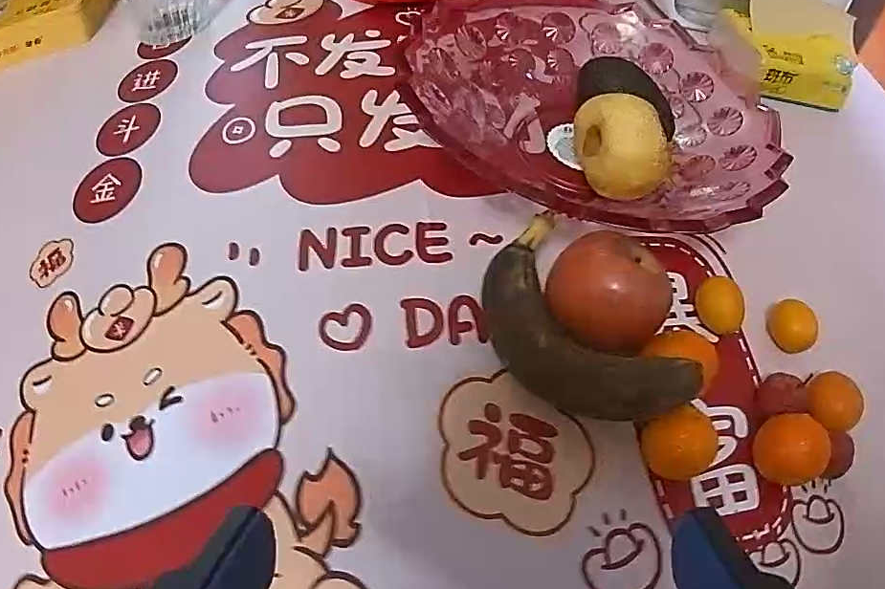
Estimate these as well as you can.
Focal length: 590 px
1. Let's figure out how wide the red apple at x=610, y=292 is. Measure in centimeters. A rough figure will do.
6 cm
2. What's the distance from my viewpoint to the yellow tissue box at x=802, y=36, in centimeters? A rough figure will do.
46 cm
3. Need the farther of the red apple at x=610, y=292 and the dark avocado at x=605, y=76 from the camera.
the dark avocado
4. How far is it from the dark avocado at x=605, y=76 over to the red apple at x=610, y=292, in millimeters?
194 mm
